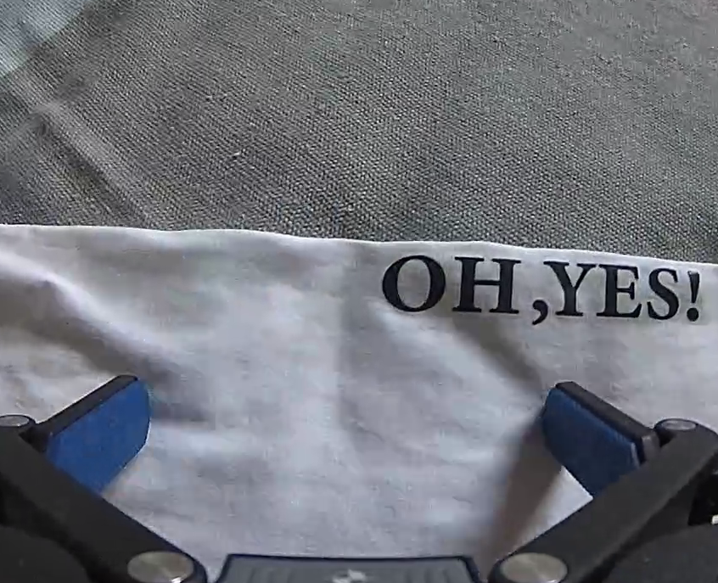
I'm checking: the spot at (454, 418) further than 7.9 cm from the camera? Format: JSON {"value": true}
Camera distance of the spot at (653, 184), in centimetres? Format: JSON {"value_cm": 18.2}
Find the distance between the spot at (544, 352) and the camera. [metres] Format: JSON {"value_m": 0.161}
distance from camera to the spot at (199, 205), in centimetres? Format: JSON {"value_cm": 18.4}
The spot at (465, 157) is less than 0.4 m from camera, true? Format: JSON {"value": true}
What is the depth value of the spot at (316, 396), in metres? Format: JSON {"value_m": 0.158}
